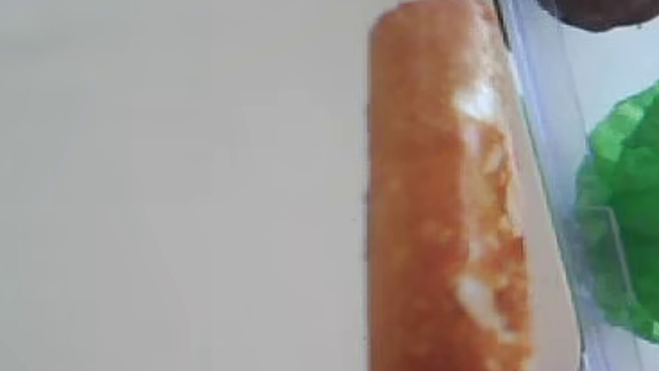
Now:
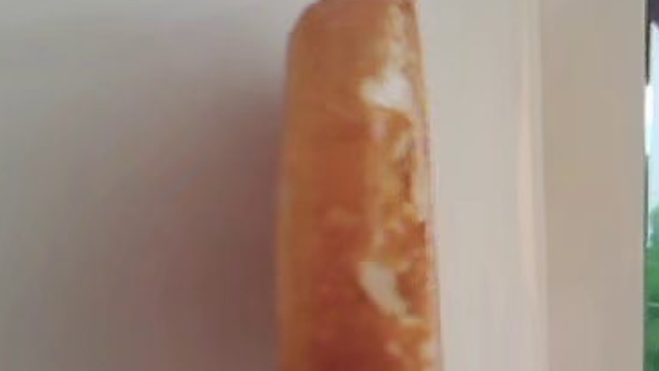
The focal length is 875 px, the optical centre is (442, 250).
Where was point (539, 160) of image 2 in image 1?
hidden
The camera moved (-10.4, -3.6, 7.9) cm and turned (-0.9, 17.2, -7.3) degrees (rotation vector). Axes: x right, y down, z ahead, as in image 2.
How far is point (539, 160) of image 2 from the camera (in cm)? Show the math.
In image 1: hidden, so can't triangulate
Estimated depth ≈ 21.6 cm
